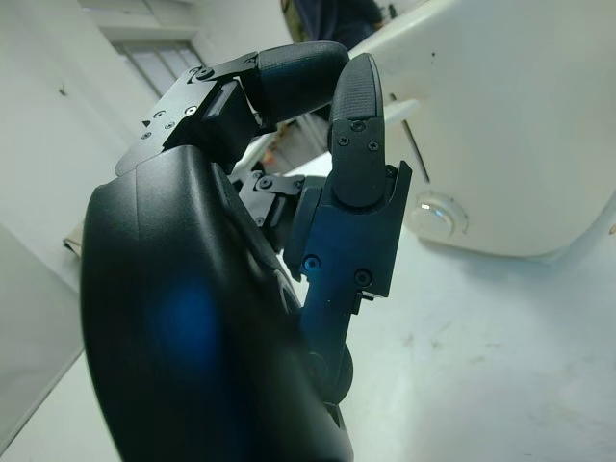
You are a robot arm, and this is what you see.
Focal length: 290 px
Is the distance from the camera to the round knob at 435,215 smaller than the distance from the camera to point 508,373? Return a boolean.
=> false
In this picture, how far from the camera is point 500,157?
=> ~15.2 cm
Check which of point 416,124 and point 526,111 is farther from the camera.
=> point 416,124
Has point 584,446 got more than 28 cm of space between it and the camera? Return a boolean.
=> false
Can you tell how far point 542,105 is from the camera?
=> ~13.7 cm
